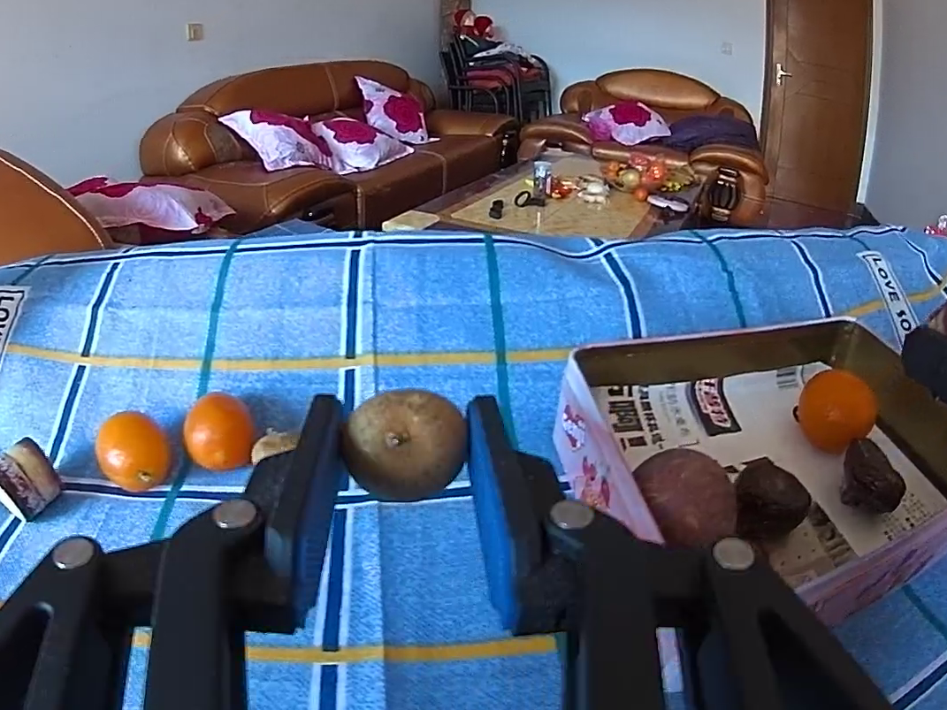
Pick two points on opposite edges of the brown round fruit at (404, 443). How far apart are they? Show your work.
True size ≈ 2.3 cm
Edges: (404, 390), (404, 500)
Size in the image = 500 − 390 = 110 px
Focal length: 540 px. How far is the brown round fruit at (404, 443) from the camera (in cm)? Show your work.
Distance from the camera = focal length × true size / size in the image = 540 × 2.3 / 110 = 11.3 cm
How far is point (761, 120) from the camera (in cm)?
325.5
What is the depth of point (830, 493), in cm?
18.0
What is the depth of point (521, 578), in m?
0.067
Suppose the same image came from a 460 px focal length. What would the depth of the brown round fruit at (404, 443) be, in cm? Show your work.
Distance from the camera = focal length × true size / size in the image = 460 × 2.3 / 110 = 9.6 cm
